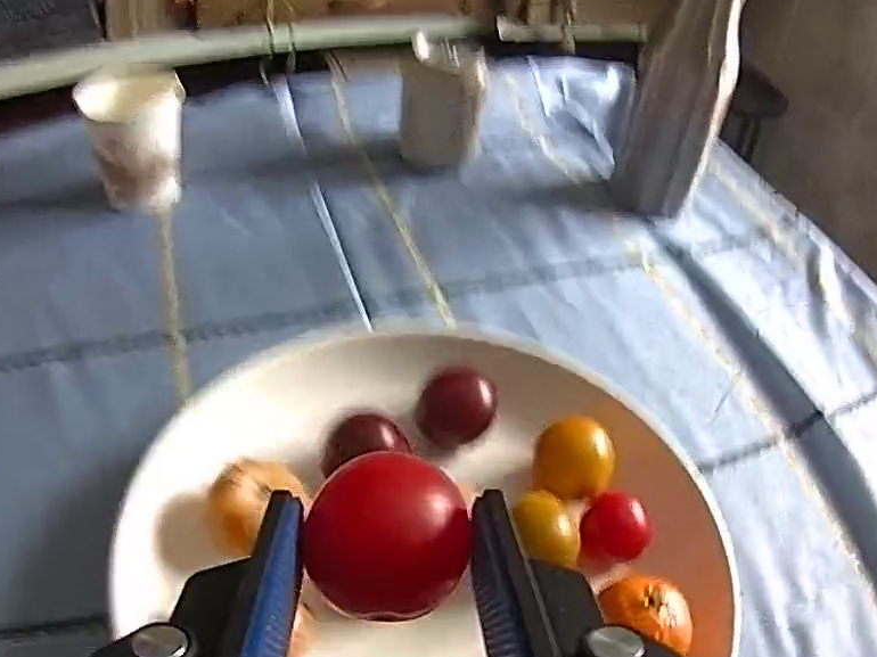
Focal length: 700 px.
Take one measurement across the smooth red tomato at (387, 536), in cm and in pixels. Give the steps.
True size ≈ 3.0 cm
Endpoints: (387, 450), (387, 622)
Size in pixels = 622 - 450 = 172 px
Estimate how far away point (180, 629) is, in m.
0.083
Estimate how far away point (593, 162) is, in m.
0.558
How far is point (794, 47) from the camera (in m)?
1.408
